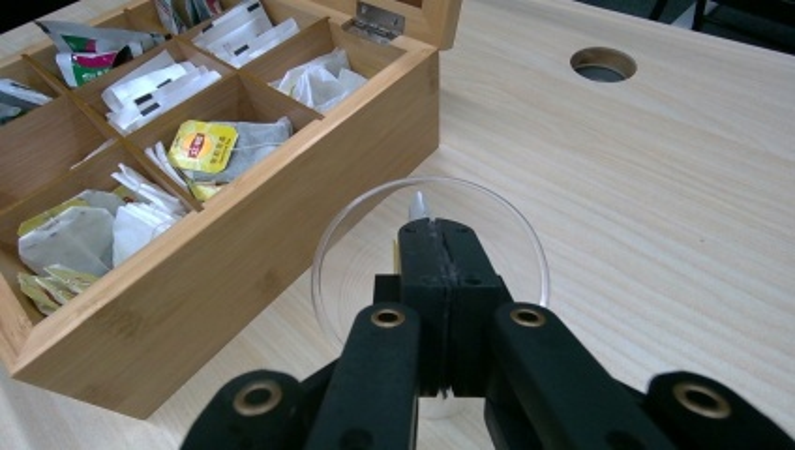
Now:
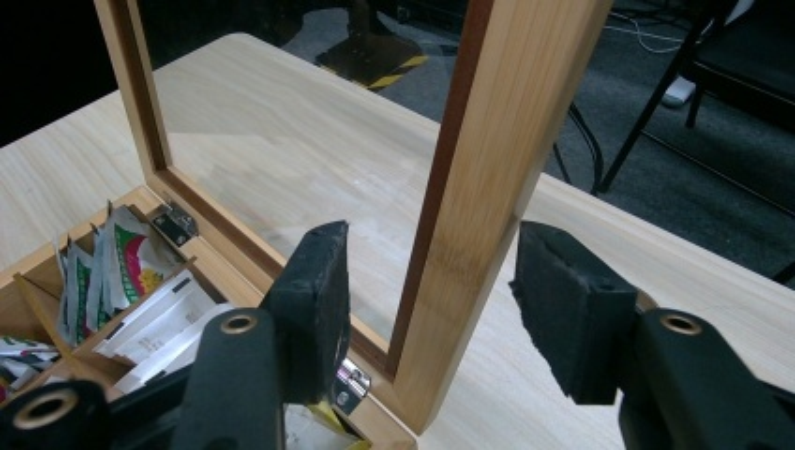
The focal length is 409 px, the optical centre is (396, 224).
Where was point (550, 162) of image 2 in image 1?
hidden
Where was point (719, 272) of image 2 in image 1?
[684, 36]
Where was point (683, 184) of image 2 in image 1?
hidden
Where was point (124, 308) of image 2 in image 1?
[210, 15]
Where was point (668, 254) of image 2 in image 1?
[642, 29]
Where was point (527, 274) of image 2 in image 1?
on the gripper
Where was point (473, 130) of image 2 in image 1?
out of view
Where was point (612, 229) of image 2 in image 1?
[595, 19]
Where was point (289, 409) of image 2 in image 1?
[341, 73]
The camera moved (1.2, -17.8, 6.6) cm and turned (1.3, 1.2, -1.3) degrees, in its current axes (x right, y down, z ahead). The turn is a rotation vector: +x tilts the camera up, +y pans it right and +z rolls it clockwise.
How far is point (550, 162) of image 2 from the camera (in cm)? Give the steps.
Same point in image 1: hidden, so can't triangulate
Depth ≈ 123.4 cm
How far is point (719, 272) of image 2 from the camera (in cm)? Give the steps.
Same point in image 1: (684, 36)
Lens distortion: small
With the camera's turn undone = (684, 36) rotated by (-1.3, -1.2, 1.3) degrees = (673, 56)
Shift in y = 56 − 272 = -216 px
Pixels from centre = 56 − 224 = -168 px
Depth = (focal length × move down − pixels from centre × move ahead) / shift = (409 × (-17.8) − (-168) × 6.6) / (-216) = (-7280.2 − (-1108.8)) / (-216) = -6171.4 / (-216) = 28.6 cm
